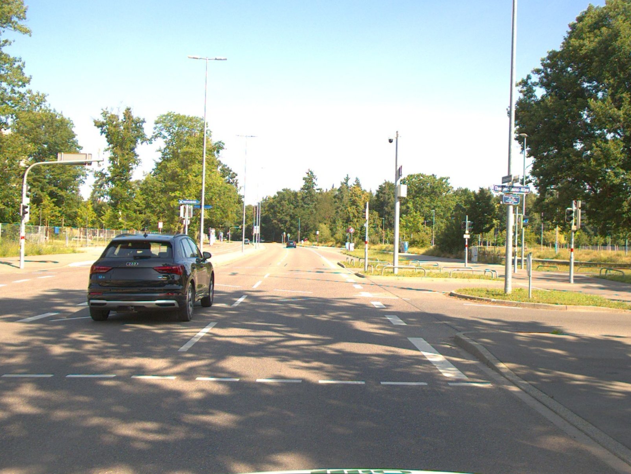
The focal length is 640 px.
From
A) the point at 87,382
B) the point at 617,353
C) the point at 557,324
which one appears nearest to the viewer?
the point at 87,382

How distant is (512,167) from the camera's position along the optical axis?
61.0 ft

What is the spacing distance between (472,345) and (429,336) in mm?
1228

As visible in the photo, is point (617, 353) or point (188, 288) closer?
point (617, 353)

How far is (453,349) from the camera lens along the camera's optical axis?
9.19 metres

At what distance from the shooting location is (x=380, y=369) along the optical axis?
7.64m

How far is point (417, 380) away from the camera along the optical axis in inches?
278

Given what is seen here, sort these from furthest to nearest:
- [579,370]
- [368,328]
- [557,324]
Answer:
[557,324] > [368,328] > [579,370]

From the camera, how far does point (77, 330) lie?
1060cm

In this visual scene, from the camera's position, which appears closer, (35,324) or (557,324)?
(35,324)

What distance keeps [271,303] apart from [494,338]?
682 centimetres

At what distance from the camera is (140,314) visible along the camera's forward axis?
10621mm

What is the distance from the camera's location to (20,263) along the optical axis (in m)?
36.6

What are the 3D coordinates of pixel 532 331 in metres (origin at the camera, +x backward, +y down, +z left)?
(-10.48, 1.49, -3.59)

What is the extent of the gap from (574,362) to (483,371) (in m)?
1.30

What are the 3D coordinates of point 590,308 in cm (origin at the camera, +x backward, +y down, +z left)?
(-1604, 173, -699)

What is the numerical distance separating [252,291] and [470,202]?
1768 inches

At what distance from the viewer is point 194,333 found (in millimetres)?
10269

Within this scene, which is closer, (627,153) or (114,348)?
(114,348)

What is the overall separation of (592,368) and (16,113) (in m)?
50.9

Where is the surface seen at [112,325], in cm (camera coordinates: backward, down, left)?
(-1113, 146, 352)

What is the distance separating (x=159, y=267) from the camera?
1063 centimetres

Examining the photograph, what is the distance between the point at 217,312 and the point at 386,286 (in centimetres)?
894
